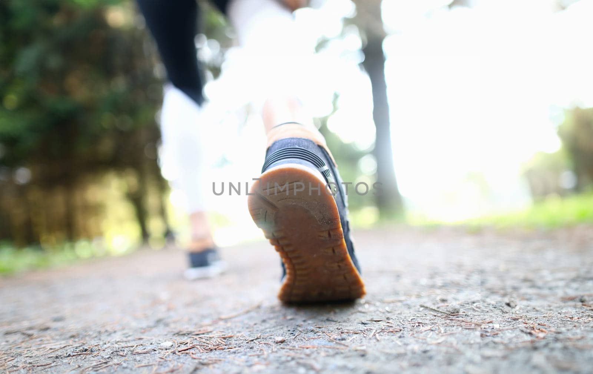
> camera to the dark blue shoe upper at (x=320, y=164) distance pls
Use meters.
about 0.511 m
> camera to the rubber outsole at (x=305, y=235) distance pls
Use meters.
about 0.493 m
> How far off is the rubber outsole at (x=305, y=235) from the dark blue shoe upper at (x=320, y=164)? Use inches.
about 3.2 in
